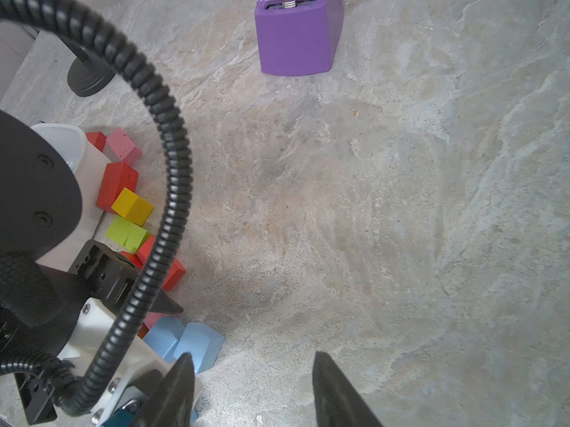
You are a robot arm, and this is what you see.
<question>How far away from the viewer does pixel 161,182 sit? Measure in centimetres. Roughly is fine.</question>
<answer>32</answer>
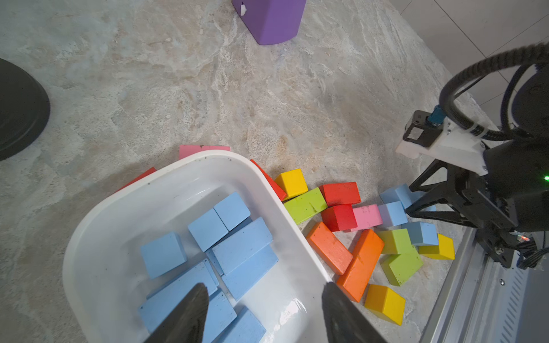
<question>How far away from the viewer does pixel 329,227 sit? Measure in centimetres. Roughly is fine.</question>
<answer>25</answer>
